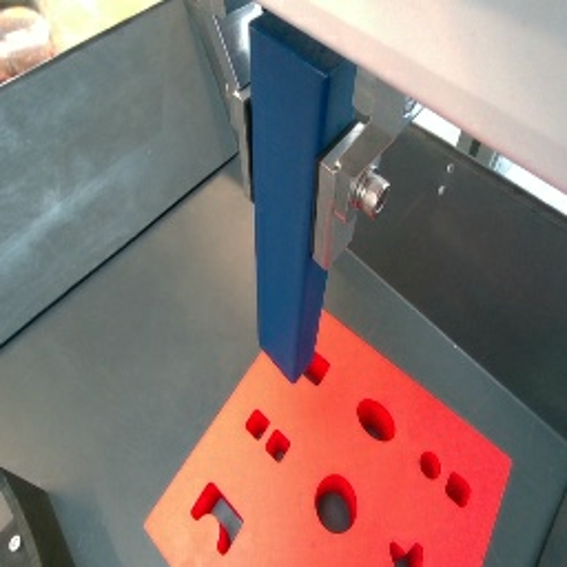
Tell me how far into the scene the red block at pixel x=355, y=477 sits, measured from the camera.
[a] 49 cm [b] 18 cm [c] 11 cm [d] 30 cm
d
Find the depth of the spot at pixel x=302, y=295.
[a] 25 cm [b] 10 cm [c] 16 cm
c
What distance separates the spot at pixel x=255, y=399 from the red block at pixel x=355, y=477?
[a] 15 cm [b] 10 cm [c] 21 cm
b
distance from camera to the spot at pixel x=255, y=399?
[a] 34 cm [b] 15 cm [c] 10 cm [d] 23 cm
a
